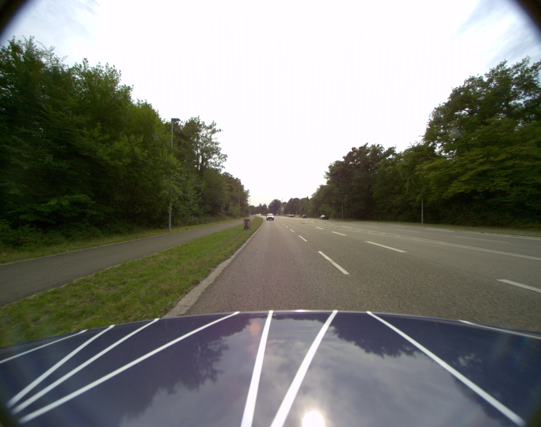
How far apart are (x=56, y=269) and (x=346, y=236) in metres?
14.5

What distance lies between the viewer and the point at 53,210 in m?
7.84

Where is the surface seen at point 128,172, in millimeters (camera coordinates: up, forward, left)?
(2368, 10449, 7899)

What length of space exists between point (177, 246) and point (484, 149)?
30143 mm

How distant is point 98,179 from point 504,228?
3322cm

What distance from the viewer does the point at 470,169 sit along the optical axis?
20.1m

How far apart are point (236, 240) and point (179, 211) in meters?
7.97

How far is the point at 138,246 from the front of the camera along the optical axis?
362 inches

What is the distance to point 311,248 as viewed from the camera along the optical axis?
9.39m

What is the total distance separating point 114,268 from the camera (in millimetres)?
5911

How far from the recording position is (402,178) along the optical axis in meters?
35.0

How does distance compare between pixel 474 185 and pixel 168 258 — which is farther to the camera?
pixel 474 185

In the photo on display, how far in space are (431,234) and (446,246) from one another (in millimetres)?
7357

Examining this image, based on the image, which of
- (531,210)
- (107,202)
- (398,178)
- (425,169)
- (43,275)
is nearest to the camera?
(43,275)

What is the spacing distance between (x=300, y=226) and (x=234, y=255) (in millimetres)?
18547

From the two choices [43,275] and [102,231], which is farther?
[102,231]

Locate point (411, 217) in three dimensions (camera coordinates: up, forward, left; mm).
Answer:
(-282, 34382, -25253)

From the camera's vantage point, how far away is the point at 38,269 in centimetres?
535

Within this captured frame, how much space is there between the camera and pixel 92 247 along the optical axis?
7.97m

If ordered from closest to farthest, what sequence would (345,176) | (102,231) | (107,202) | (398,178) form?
(102,231)
(107,202)
(398,178)
(345,176)

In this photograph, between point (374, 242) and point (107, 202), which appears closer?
point (374, 242)

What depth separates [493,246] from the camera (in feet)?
31.4

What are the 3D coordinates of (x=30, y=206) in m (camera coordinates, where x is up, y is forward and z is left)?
(0.39, 8.06, 10.23)
